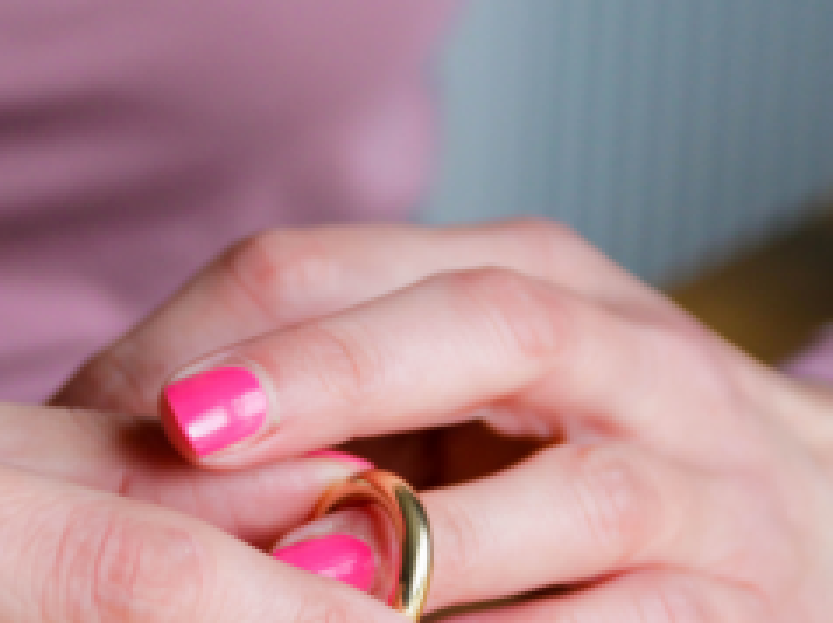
Not the length, the width: how wide is the gold ring at [404, 530]?
A. 19 millimetres B. 29 millimetres
Answer: A
